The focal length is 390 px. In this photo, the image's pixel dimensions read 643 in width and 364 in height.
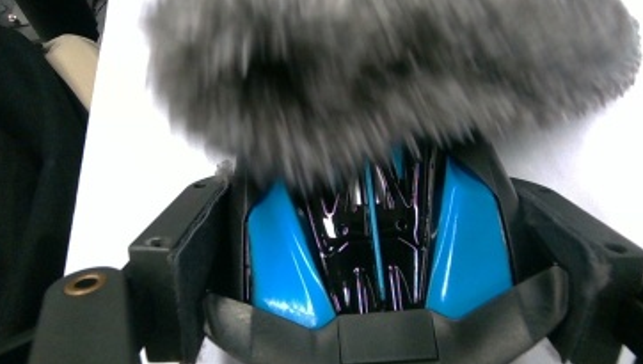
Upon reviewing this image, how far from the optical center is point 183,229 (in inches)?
2.68

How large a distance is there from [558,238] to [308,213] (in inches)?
1.80

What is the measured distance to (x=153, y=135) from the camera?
0.130m

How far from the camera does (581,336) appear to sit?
0.063 m

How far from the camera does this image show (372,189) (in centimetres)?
7.5

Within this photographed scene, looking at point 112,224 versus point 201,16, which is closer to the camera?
point 201,16

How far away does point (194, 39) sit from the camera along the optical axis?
71mm

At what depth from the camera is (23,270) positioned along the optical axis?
19.2 centimetres

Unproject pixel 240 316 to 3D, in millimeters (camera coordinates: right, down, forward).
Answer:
(-13, 22, 64)

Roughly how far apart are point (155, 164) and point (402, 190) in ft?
0.283

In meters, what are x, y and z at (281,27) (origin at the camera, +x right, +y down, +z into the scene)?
(-0.007, -0.028, 0.069)

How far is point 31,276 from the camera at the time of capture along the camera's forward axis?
192 mm

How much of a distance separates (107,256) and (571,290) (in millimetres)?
116

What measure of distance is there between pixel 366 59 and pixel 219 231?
4.5 centimetres

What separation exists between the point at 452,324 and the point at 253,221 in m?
0.040

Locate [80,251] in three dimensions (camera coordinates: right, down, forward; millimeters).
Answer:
(-71, 21, 115)

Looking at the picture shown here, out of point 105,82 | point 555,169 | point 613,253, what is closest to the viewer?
point 613,253

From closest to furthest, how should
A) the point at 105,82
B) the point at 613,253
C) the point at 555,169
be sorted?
1. the point at 613,253
2. the point at 555,169
3. the point at 105,82

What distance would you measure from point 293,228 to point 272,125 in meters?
0.021

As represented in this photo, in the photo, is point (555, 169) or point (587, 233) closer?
point (587, 233)

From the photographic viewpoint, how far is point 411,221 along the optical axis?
0.240ft

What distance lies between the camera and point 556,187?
0.366ft
